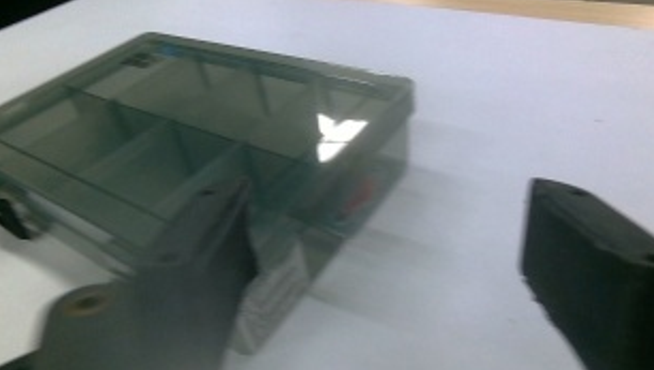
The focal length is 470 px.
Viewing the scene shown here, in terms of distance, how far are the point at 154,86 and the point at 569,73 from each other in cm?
24.9

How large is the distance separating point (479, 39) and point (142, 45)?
0.233 m

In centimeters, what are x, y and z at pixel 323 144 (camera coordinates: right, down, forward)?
(-0.1, -1.6, 18.9)

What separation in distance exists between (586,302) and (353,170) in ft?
0.381

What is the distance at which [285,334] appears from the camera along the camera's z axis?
0.564 feet

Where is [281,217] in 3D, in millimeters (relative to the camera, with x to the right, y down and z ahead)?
(-15, 11, 159)

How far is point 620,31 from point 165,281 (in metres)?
0.358

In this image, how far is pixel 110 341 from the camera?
6.1cm

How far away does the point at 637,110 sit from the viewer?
24.3 cm

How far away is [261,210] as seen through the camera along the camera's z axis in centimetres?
16.6

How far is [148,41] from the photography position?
306 millimetres

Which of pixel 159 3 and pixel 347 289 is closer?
pixel 347 289

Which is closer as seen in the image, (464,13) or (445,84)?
(445,84)

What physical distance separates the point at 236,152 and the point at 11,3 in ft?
2.939

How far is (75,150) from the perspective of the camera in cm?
23.9

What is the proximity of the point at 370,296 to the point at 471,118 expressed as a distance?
0.428ft

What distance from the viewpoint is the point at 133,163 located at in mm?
209

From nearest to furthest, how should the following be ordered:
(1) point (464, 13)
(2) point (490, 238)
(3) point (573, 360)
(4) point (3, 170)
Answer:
(3) point (573, 360) → (2) point (490, 238) → (4) point (3, 170) → (1) point (464, 13)

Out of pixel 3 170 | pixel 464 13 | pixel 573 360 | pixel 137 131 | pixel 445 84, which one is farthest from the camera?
pixel 464 13

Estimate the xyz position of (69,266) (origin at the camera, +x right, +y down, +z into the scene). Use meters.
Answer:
(-0.118, 0.037, 0.217)

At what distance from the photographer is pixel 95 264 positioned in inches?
8.38

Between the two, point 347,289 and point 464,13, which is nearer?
point 347,289

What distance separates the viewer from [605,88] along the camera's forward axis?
0.263m
